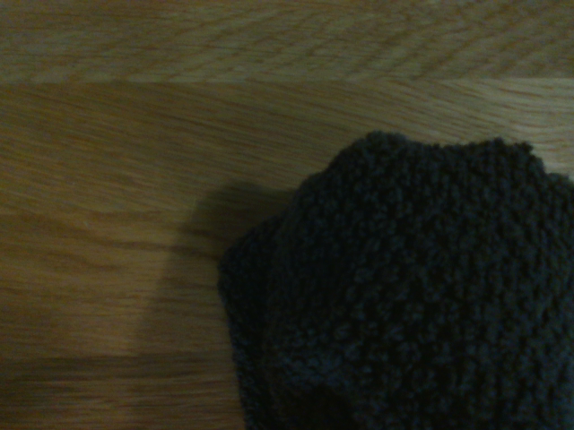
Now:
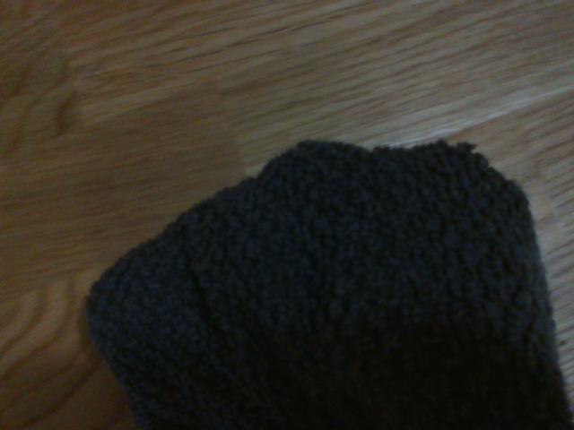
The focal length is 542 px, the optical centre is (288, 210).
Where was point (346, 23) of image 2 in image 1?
out of view
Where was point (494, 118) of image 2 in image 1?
out of view
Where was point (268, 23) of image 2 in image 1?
out of view
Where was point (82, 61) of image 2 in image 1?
out of view
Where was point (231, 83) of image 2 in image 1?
out of view
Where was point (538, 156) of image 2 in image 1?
out of view
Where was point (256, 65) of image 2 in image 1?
out of view
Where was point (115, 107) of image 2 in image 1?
out of view
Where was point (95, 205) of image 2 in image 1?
out of view
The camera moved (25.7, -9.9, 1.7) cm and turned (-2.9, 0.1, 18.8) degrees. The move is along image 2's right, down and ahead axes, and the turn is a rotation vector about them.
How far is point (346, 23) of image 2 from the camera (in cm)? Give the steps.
Same point in image 1: out of view, so can't triangulate
Estimated depth ≈ 19.9 cm
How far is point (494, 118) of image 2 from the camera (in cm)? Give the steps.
Same point in image 1: out of view, so can't triangulate
Estimated depth ≈ 19.1 cm
